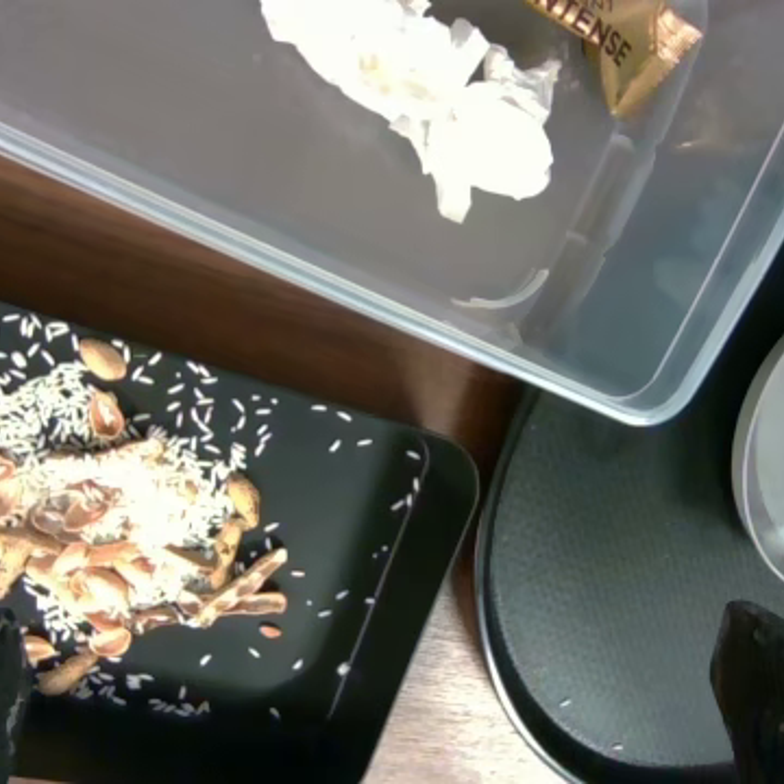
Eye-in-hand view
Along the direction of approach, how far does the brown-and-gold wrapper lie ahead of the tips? 24.4 centimeters
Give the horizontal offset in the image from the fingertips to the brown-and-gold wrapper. right by 10.5 centimeters
